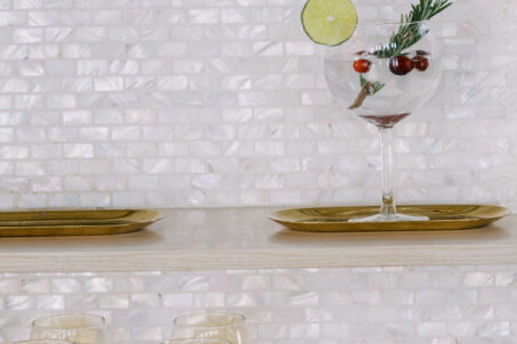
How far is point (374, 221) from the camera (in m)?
1.340
